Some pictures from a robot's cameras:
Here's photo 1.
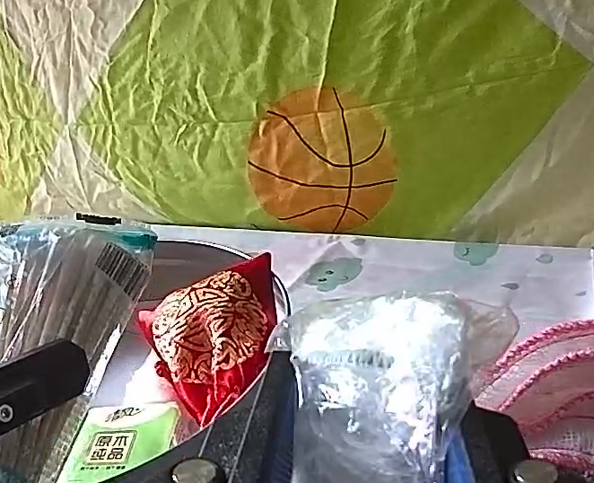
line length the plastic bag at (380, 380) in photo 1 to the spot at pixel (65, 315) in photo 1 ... 0.114 meters
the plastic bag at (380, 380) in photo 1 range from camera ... 0.101 meters
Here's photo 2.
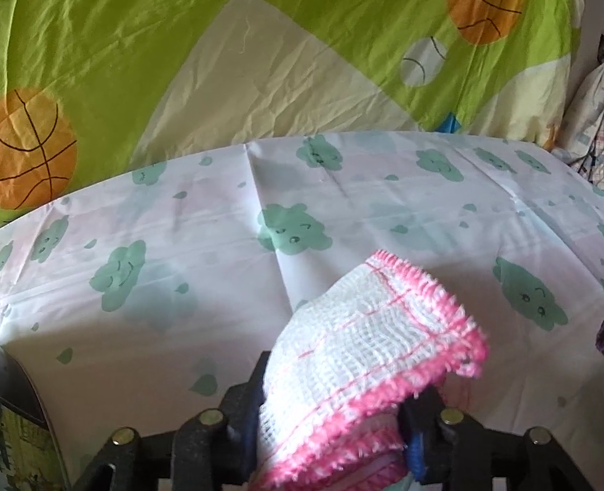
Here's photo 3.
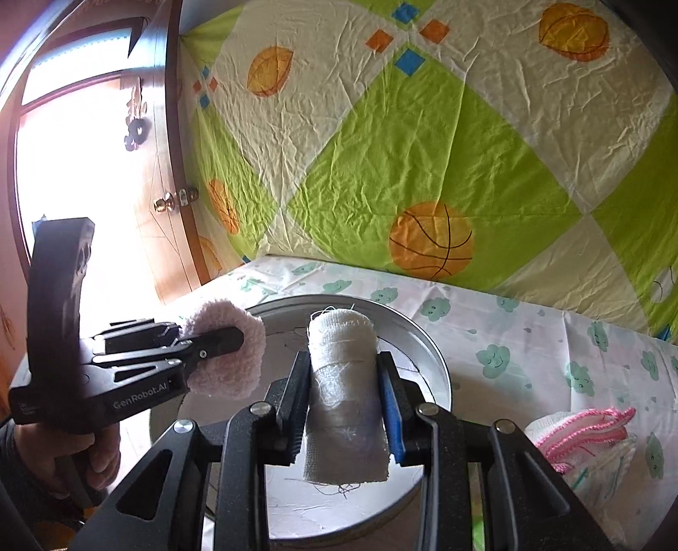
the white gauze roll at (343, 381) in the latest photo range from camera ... 0.095 meters
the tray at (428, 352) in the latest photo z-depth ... 0.221 meters
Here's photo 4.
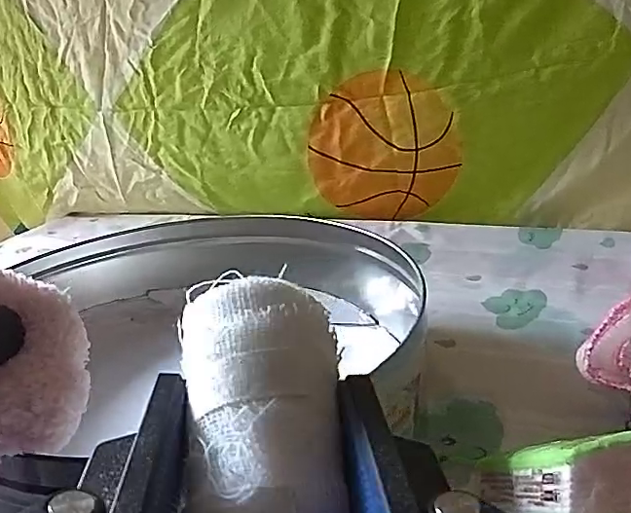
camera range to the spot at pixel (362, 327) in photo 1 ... 0.111 meters
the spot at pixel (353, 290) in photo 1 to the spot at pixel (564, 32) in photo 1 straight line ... 0.263 meters
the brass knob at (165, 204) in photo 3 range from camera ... 0.672 meters
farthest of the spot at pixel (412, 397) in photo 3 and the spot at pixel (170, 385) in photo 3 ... The spot at pixel (170, 385) in photo 3
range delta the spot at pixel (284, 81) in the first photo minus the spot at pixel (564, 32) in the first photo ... 0.110 meters
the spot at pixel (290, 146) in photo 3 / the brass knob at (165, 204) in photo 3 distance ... 0.528 meters
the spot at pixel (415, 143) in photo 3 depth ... 0.322 meters
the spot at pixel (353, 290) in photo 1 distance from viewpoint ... 0.432 meters
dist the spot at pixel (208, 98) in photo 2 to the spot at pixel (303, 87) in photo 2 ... 0.099 meters
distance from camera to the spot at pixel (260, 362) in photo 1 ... 0.260 meters
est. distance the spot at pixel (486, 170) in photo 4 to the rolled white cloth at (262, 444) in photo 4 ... 0.458 meters
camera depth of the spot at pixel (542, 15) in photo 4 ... 0.428 meters
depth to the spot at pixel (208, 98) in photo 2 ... 0.271 meters
